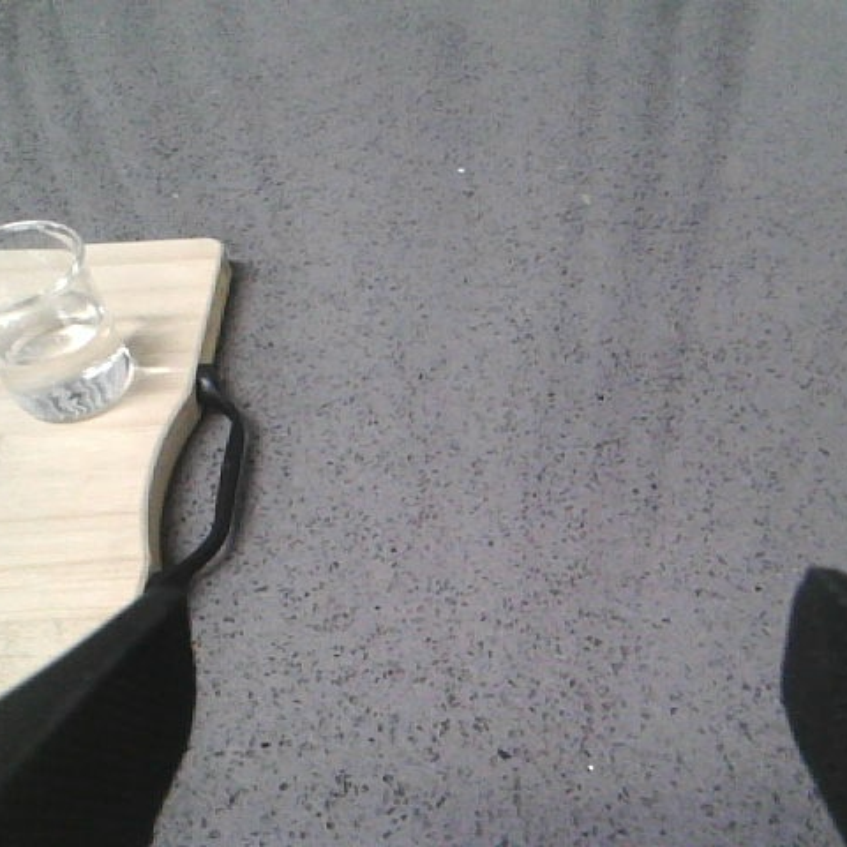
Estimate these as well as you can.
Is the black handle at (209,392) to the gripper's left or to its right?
left
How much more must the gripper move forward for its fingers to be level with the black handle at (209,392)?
23.4 cm
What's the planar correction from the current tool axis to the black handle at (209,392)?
11.4 cm left, 4.8 cm down
